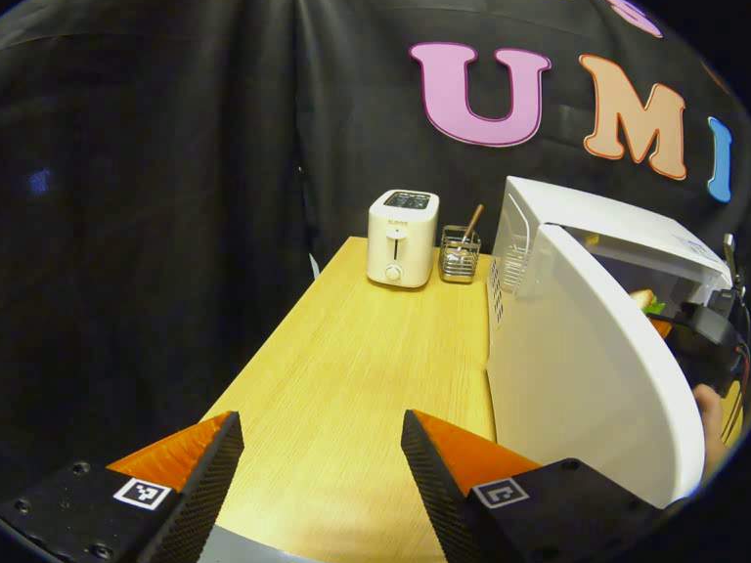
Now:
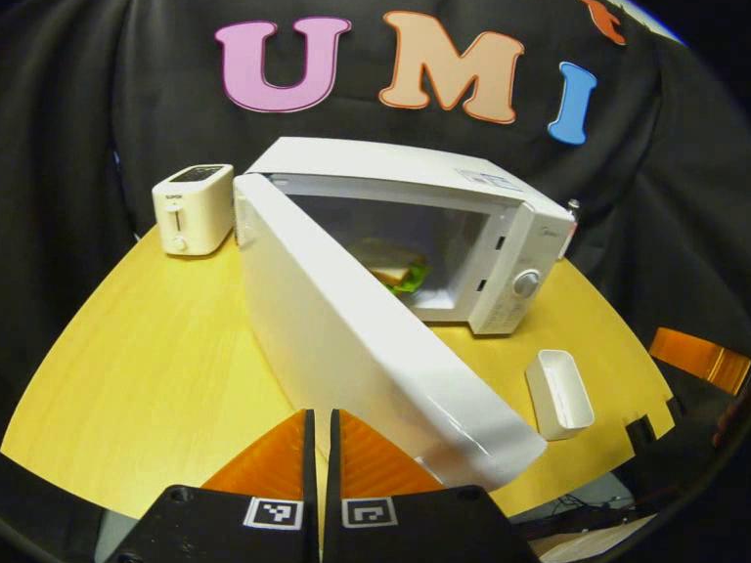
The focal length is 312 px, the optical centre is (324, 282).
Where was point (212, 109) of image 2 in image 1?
[407, 131]
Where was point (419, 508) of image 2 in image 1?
on the gripper
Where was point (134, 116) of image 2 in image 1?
[325, 126]
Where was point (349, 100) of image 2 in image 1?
[548, 140]
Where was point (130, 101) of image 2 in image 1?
[320, 109]
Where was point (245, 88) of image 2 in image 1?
[449, 114]
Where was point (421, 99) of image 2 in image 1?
[618, 150]
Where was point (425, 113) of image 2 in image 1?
[619, 164]
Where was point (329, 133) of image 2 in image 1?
[539, 175]
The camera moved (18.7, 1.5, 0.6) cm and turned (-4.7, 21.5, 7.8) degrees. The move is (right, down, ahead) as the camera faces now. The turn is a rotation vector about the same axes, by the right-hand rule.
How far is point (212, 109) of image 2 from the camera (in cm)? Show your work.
Match in image 1: (407, 131)
Lens distortion: too large to triangulate
Estimated depth ≈ 62.6 cm
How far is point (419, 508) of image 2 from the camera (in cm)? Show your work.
Match in image 1: it moves with the camera, so can't triangulate
Estimated depth ≈ 6.2 cm
